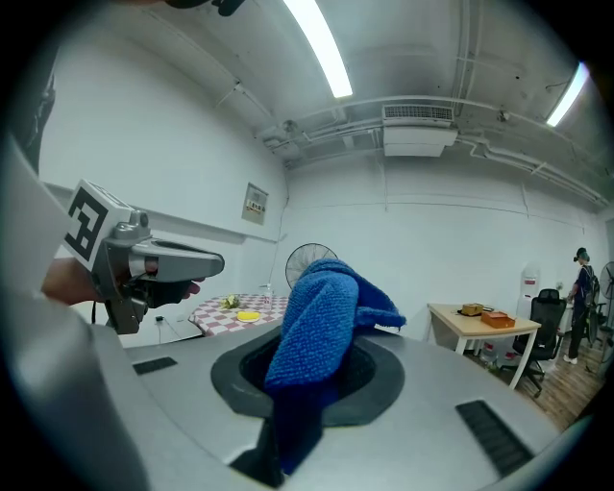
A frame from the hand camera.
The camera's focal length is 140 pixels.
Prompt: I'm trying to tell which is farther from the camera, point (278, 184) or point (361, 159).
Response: point (278, 184)

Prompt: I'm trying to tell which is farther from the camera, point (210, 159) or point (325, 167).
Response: point (325, 167)

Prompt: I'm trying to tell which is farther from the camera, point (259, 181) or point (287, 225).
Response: point (287, 225)

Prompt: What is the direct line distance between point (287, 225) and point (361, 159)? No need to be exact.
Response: 1.6 m

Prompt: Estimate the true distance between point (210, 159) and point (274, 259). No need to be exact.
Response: 1.8 m

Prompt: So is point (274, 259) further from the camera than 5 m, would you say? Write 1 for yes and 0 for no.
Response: 0

